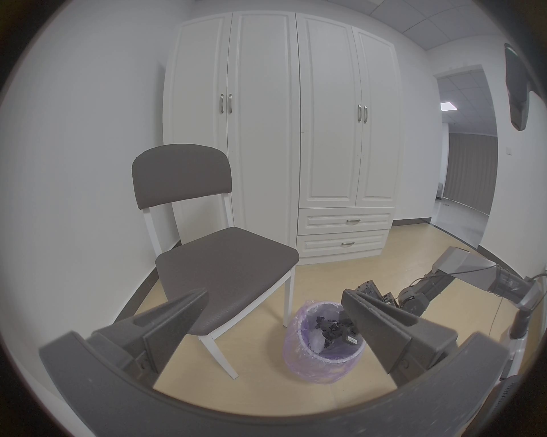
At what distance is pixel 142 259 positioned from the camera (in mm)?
735

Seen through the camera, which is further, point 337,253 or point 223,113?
point 337,253

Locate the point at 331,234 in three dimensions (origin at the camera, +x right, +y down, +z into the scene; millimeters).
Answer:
(404, 103, 981)

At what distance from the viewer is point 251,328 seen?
0.606 metres

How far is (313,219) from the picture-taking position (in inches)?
36.58

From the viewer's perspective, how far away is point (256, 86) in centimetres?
62.5

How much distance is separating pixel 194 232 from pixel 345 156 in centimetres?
106.2

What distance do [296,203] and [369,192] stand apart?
523 mm

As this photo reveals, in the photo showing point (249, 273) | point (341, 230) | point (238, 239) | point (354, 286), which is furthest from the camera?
point (341, 230)

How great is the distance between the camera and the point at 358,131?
0.745m

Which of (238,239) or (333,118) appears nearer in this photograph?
(238,239)

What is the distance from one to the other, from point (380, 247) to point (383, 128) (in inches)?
36.74

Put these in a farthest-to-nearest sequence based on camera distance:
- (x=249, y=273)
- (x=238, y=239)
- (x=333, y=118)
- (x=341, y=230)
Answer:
(x=341, y=230) > (x=333, y=118) > (x=238, y=239) > (x=249, y=273)

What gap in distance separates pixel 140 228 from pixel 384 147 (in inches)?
66.18

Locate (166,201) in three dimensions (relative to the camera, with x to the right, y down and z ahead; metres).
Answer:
(-0.368, -0.061, 0.442)

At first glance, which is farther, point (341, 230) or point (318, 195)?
point (341, 230)

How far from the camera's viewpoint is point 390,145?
77.6 centimetres

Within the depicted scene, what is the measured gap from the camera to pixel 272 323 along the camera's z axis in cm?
63.3

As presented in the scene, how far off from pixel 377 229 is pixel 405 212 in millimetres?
1201

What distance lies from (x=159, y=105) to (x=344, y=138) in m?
1.326

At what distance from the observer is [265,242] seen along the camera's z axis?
20.97 inches

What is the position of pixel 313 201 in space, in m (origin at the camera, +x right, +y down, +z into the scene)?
(0.247, -0.111, 0.883)

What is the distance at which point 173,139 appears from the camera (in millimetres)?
686
